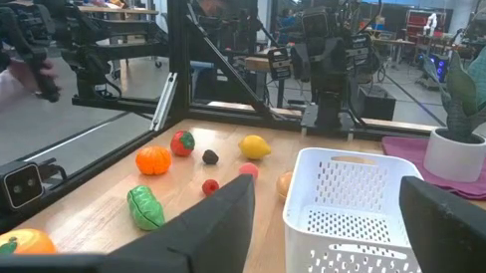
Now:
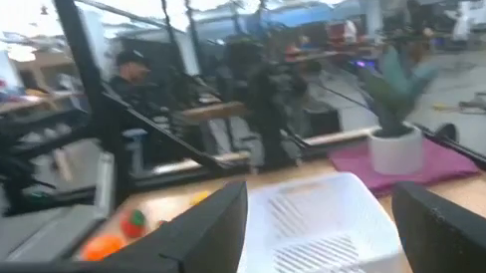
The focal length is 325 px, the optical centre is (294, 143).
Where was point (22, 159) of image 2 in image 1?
[100, 58]
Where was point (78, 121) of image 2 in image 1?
[154, 36]
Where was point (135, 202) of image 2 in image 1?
[188, 126]
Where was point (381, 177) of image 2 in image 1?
[431, 177]
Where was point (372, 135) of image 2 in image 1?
[436, 132]
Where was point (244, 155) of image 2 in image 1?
[296, 114]
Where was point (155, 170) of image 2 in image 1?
[210, 103]
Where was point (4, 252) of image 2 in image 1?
[59, 138]
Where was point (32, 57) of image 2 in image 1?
out of view
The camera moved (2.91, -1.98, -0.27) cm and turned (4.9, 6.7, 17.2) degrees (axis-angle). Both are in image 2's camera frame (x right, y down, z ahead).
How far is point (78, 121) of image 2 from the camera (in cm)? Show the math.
Same point in image 1: (154, 36)
Lens distortion: small
With the camera's turn undone = (154, 36) rotated by (-4.9, -6.7, -17.2) degrees = (87, 113)
Parallax in x = 87 - 78 = 9 px, too small to triangulate
Depth ≈ 78.5 cm
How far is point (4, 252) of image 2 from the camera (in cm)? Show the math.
Same point in image 1: (59, 138)
Lens distortion: small
With the camera's turn undone = (59, 138) rotated by (-4.9, -6.7, -17.2) degrees = (7, 250)
Parallax in x = 7 - 4 = 3 px, too small to triangulate
Depth ≈ 237.1 cm
